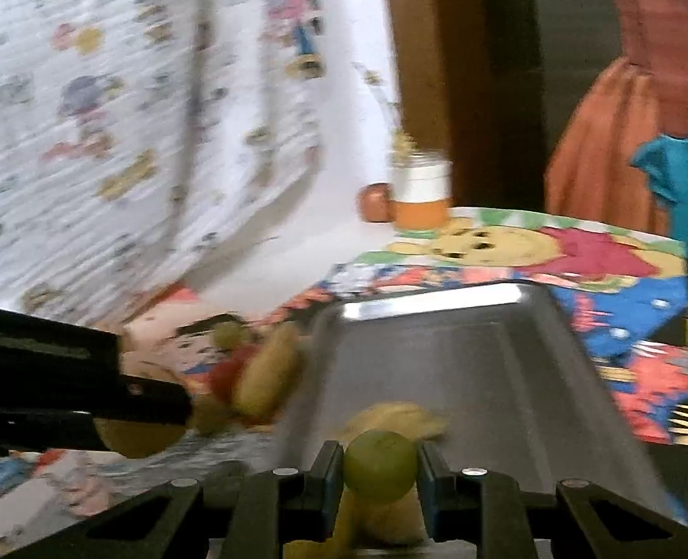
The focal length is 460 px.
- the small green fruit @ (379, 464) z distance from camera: 12.0 centimetres
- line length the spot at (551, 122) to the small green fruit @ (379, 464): 80.3 centimetres
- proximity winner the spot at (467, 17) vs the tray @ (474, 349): the tray @ (474, 349)
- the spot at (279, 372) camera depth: 30.5 centimetres
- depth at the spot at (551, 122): 75.0 centimetres
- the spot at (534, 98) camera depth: 75.2 centimetres
